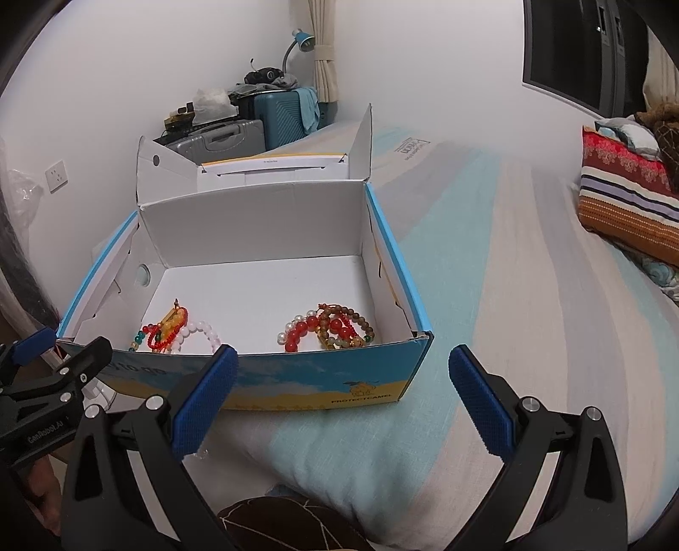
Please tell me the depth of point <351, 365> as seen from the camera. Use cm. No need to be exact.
Approximately 16 cm.

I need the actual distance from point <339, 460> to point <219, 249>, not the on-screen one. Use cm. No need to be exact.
It's about 32 cm.

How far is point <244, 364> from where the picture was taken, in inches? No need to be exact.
6 in, roughly.

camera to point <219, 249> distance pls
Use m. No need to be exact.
Approximately 0.35 m.

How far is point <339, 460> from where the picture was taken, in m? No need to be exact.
Roughly 0.19 m.

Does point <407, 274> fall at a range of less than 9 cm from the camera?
No

